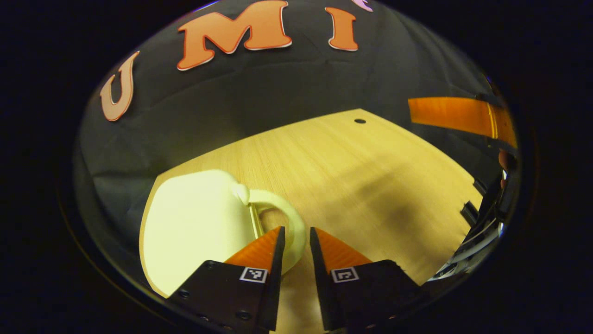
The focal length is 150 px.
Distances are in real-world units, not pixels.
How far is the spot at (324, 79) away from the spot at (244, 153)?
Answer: 45.2 cm
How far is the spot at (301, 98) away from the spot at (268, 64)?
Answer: 20.5 cm
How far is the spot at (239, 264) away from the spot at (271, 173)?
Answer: 36.6 cm
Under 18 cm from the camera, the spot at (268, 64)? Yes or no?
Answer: no
